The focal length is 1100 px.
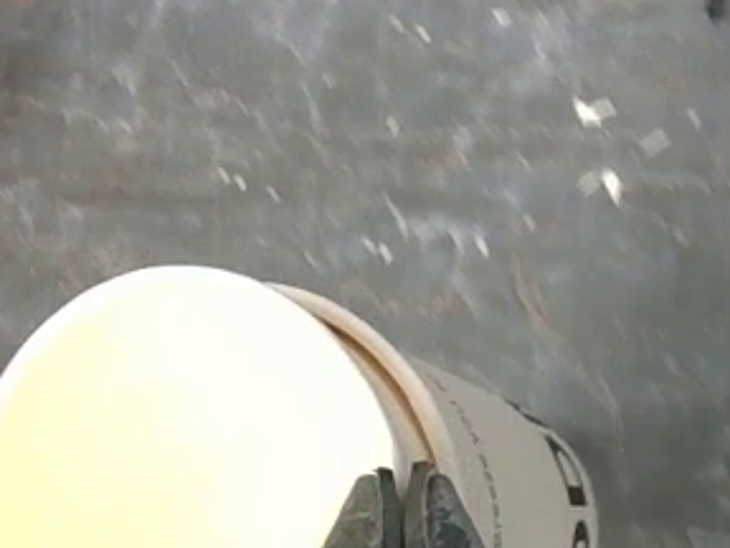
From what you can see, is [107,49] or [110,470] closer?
[110,470]

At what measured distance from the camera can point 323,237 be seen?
356 millimetres

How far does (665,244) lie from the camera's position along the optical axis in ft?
1.025

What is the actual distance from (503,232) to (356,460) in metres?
0.186

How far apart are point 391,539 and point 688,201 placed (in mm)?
221

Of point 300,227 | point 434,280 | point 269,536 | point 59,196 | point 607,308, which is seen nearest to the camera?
point 269,536

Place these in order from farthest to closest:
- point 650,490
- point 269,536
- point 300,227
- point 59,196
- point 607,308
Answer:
point 59,196, point 300,227, point 607,308, point 650,490, point 269,536

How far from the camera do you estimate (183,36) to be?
1.323ft

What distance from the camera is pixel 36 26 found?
1.417ft

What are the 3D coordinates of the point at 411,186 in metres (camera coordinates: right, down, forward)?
(0.015, -0.027, 0.349)

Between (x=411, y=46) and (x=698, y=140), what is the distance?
0.329ft

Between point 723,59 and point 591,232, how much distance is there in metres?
0.064

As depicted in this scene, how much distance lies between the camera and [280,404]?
0.555 ft

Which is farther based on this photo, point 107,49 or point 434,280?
point 107,49

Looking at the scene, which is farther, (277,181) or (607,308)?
(277,181)

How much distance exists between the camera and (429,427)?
0.161 metres

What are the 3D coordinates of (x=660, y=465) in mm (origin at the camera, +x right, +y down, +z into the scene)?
(81, 52, 293)

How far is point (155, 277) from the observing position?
0.171 m

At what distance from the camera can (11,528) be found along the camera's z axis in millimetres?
184

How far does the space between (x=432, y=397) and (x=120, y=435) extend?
0.054m

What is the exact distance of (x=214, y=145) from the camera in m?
0.383

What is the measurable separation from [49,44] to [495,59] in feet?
0.582

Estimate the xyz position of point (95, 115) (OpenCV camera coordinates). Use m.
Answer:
(-0.097, -0.056, 0.408)
